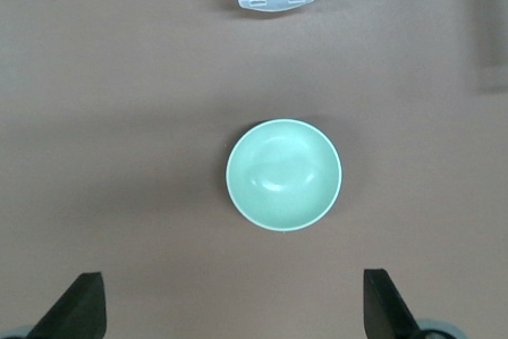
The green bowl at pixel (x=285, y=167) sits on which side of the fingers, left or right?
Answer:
Right.
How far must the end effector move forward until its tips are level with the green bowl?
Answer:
~393 millimetres.
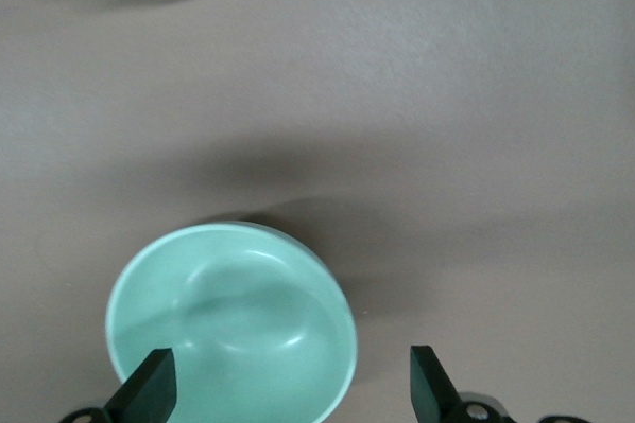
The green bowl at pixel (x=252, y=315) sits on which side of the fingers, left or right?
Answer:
Left.
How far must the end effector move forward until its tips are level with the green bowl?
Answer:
~98 millimetres.
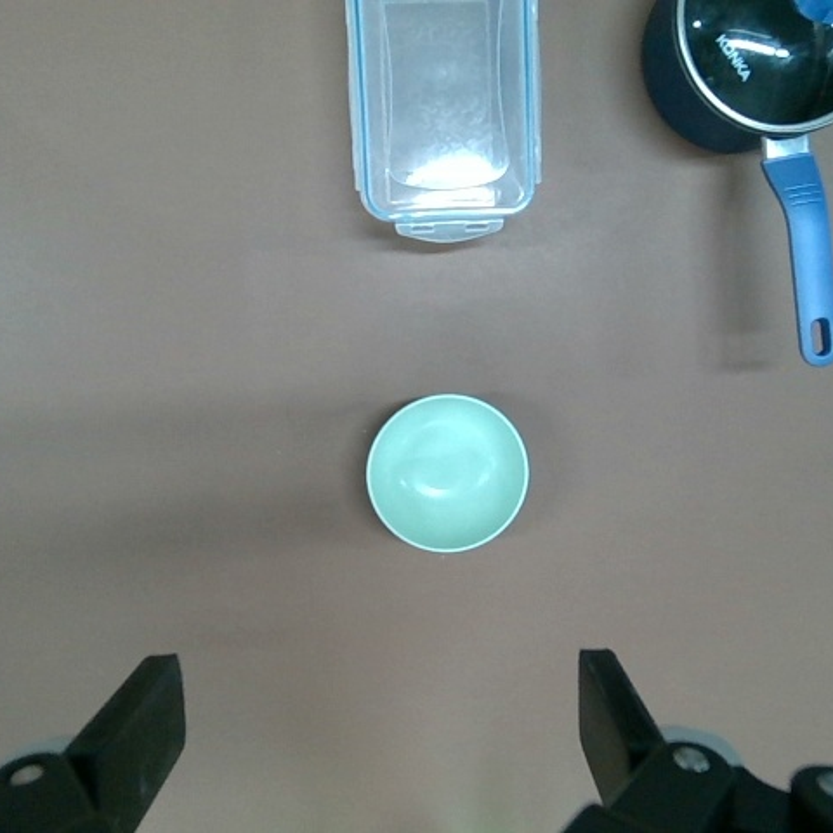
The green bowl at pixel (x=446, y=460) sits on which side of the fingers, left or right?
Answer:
Right.
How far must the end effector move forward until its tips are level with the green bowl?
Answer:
~442 millimetres.
